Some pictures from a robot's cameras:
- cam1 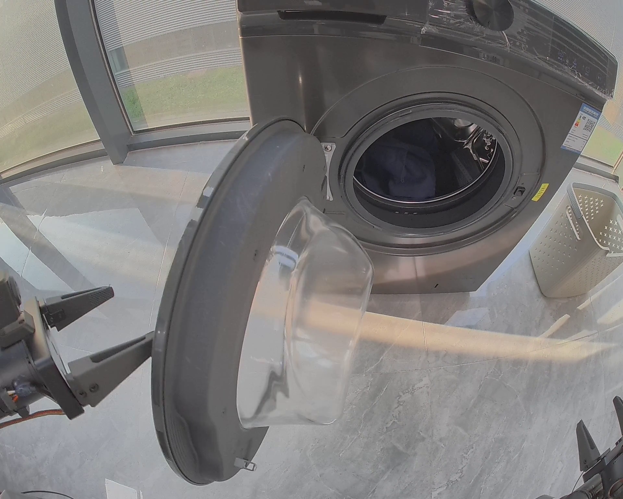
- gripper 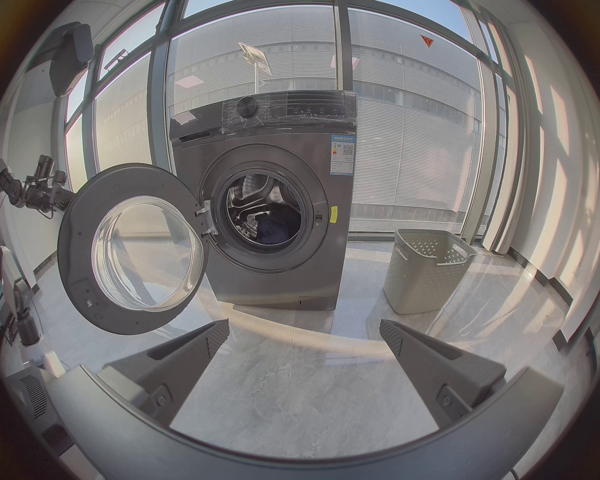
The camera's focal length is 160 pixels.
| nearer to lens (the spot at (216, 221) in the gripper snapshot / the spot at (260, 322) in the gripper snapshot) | The spot at (216, 221) in the gripper snapshot. |
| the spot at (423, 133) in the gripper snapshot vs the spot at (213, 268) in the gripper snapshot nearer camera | The spot at (213, 268) in the gripper snapshot. |
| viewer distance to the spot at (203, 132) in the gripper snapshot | 15.2in. |
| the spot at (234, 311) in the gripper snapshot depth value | 28.1in. |
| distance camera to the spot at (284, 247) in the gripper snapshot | 22.8in. |
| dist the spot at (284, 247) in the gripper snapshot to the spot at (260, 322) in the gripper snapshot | 14.9in. |
